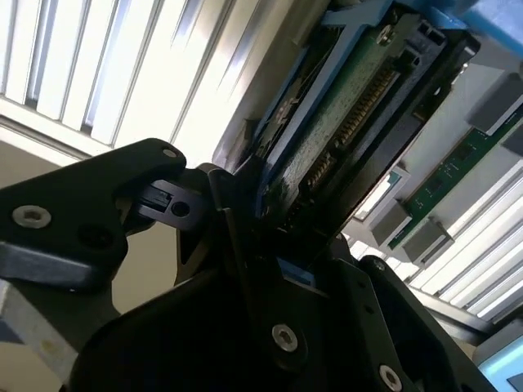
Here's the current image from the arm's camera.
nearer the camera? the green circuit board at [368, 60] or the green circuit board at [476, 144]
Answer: the green circuit board at [368, 60]
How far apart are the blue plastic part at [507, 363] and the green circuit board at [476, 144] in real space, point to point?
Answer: 24.1 cm
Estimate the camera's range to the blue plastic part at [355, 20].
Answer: 12.2 cm
